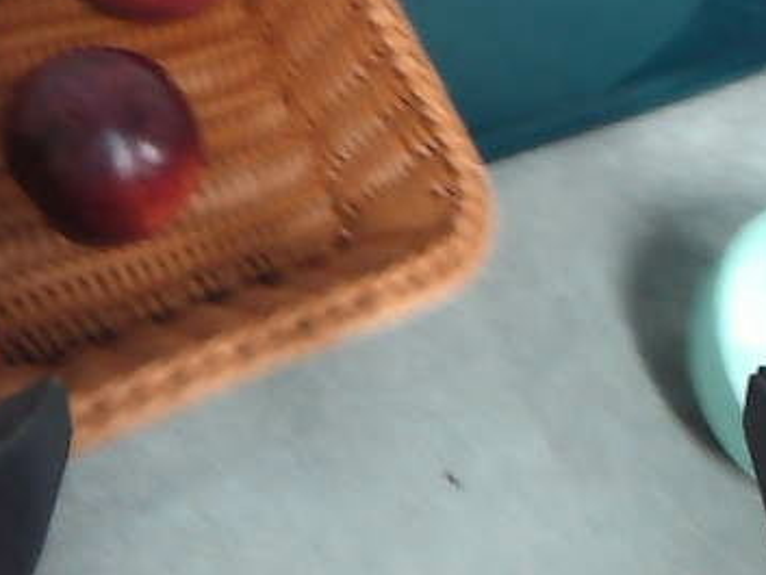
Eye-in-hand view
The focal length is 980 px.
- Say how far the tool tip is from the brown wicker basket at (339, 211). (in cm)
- 24.9 cm.
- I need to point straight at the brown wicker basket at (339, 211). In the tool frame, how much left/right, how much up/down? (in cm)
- Left 2.8 cm and down 7.5 cm.
